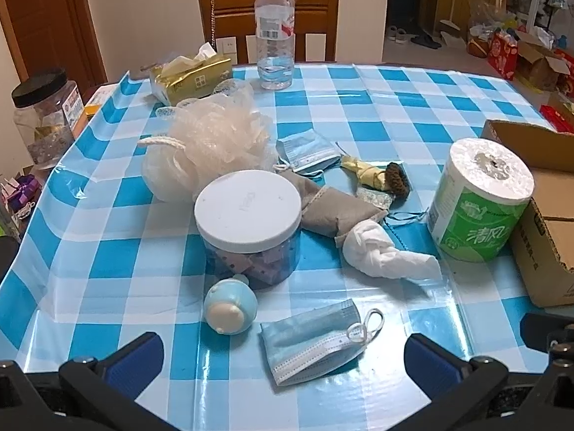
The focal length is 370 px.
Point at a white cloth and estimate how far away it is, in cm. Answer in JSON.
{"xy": [369, 249], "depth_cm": 35.1}
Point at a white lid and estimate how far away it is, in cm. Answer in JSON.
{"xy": [245, 212], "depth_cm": 33.0}
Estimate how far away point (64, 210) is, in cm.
42.5
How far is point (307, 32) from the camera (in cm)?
92.8
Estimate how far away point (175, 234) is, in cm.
41.1
